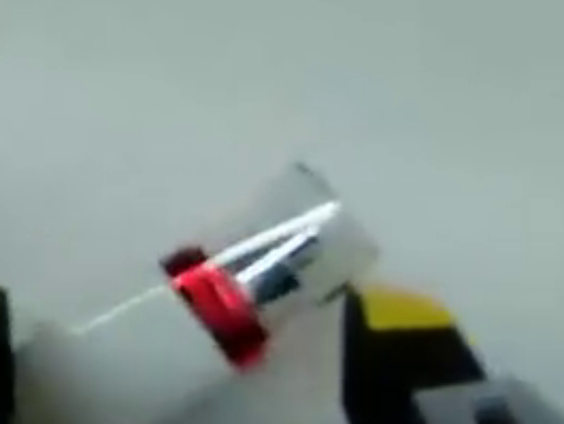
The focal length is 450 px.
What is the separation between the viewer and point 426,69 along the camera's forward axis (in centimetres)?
17.2

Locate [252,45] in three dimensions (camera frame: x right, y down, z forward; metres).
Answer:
(-0.011, -0.065, 0.166)

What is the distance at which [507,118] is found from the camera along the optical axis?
17.2 centimetres

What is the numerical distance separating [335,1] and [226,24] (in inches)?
1.92

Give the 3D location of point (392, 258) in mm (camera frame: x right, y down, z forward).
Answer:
(39, 18, 155)

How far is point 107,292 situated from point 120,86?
78mm

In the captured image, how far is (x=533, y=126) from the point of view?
6.79 inches

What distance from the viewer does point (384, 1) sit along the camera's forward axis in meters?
0.18

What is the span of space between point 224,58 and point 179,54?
0.02m

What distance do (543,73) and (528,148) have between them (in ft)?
0.13

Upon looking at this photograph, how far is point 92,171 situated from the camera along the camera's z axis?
15.0 cm

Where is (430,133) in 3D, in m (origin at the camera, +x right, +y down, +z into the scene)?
(0.059, -0.027, 0.166)

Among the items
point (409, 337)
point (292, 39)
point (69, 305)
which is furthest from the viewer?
point (292, 39)

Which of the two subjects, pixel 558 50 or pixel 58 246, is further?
pixel 558 50

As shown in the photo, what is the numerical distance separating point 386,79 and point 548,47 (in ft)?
0.32

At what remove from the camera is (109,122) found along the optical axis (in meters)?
0.15

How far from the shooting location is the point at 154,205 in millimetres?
150

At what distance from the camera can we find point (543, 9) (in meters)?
0.19

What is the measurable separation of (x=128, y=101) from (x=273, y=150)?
0.06 metres

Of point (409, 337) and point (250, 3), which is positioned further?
point (250, 3)

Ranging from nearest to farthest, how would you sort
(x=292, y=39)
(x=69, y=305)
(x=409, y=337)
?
(x=409, y=337), (x=69, y=305), (x=292, y=39)

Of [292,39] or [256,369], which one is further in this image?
[292,39]

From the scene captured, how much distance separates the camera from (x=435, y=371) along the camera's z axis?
0.08 meters
